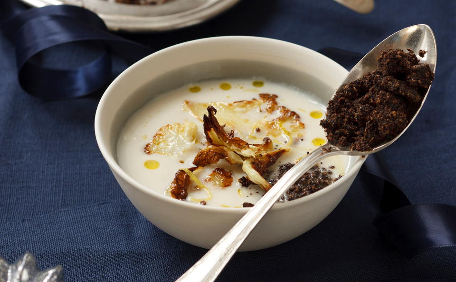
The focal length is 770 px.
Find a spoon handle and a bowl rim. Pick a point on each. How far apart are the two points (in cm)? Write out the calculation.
Spoon handle: pixel (250, 221), depth ≈ 33.5 cm
Bowl rim: pixel (184, 203), depth ≈ 34.0 cm
Offset in the image plane ≈ 3.0 cm
Depth offset = 34.0 - 33.5 = 0.5 cm
Straight-line distance = √(offset in the image plane² + depth offset²) = √(3.0² + 0.5²) = 3.0 cm
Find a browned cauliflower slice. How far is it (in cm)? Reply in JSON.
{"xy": [254, 118], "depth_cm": 42.6}
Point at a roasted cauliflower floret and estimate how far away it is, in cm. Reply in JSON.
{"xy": [173, 139], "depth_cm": 40.6}
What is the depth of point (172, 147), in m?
0.402
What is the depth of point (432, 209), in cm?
38.3
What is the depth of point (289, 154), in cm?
40.1
